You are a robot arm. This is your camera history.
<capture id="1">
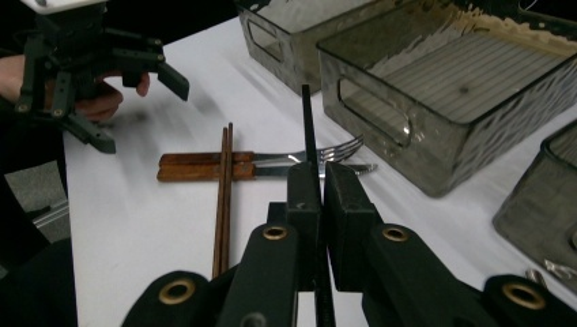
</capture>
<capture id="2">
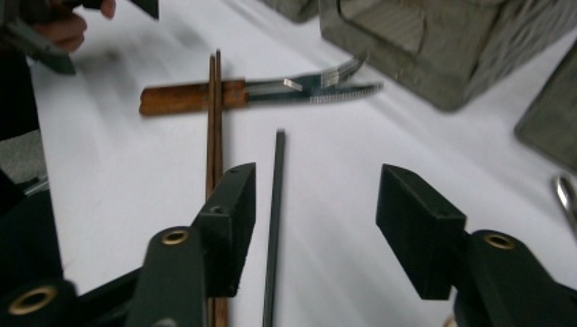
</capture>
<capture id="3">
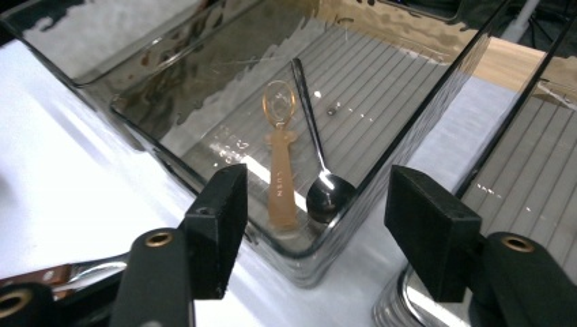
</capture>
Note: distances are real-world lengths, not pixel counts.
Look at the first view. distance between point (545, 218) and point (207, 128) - 30.0 centimetres
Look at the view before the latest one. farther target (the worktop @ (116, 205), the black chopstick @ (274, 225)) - the worktop
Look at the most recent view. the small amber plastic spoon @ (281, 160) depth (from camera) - 22.6 centimetres
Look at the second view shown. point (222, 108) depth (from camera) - 24.5 centimetres
